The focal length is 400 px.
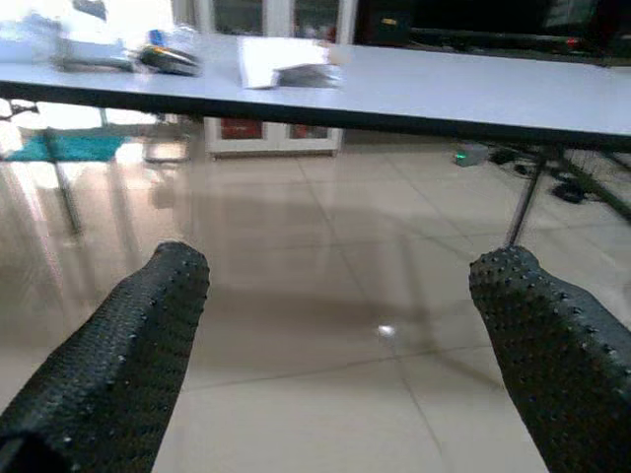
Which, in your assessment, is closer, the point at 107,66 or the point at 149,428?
the point at 149,428

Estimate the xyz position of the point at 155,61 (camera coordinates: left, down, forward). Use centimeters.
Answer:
(24.5, -26.7, 61.6)

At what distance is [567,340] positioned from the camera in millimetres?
69

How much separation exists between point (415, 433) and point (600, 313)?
0.892 metres

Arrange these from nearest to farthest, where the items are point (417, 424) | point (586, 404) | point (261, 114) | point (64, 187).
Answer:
point (586, 404) → point (261, 114) → point (417, 424) → point (64, 187)

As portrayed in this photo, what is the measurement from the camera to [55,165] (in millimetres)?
1235

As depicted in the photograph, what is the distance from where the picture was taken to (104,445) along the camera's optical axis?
2.51 inches

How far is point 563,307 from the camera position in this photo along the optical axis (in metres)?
0.074

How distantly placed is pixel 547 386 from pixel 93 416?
76mm

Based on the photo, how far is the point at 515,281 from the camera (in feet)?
0.287

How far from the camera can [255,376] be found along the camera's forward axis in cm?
93.9

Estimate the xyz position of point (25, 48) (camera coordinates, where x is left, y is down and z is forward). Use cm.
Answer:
(44.7, -28.8, 62.0)

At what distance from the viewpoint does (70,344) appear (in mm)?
65

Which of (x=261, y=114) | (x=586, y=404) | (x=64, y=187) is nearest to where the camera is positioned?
(x=586, y=404)

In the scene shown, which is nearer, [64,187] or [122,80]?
[122,80]

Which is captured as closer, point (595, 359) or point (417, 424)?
point (595, 359)

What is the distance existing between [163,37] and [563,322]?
2.709ft

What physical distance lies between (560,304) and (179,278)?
0.075 metres

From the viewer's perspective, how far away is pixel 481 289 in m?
0.102

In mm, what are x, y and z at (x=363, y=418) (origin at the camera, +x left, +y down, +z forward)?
(-108, 401, 870)

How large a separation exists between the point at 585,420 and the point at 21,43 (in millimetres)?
809

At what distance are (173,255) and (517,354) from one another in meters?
0.078

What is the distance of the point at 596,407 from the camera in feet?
0.199
